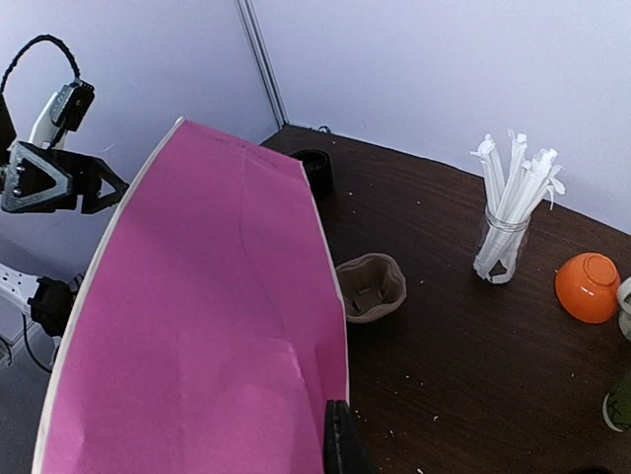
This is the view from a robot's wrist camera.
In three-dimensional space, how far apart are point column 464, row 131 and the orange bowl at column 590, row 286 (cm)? around 37.7 centimetres
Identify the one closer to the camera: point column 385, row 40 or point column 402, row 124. point column 385, row 40
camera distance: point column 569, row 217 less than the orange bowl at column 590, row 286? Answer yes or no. no
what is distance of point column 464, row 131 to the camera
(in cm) around 59.8 centimetres
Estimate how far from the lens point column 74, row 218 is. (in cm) around 64.2 centimetres
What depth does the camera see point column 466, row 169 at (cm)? around 64.8 centimetres
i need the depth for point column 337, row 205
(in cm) around 64.8 centimetres
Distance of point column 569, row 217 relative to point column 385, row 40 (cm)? around 49.2 centimetres
